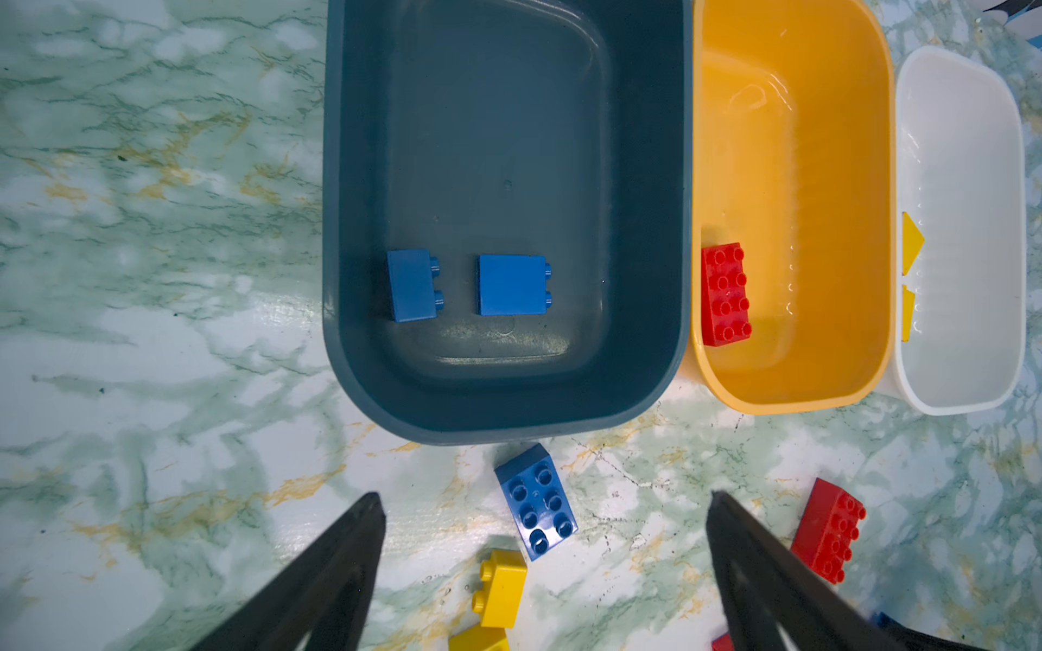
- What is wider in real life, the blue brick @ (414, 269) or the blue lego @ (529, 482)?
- the blue lego
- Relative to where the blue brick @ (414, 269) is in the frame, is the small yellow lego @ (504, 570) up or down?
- down
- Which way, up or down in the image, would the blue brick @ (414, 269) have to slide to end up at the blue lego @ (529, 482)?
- down
